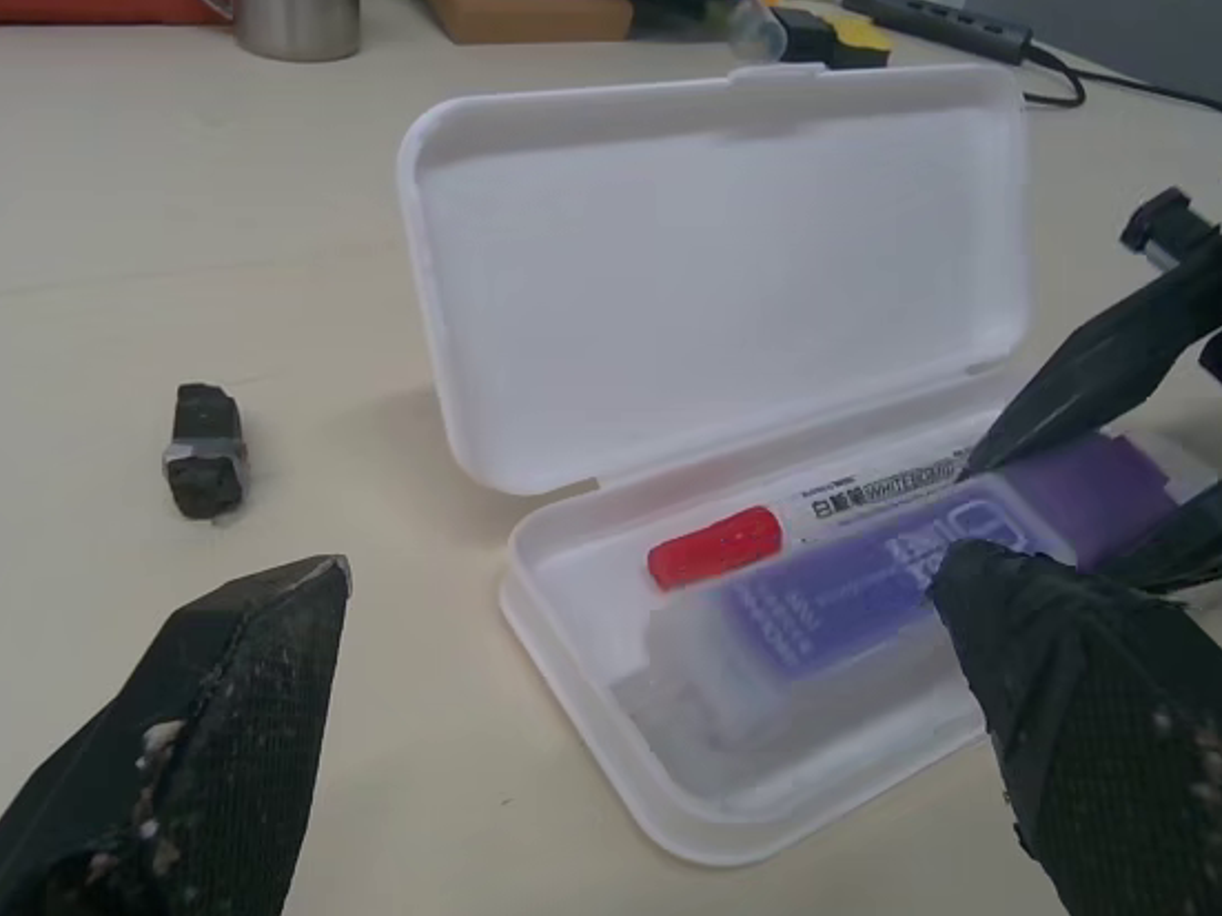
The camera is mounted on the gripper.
Prompt: How wide do my fingers need to spread to hold the lid at [670, 271]?
Response: 3.5 in

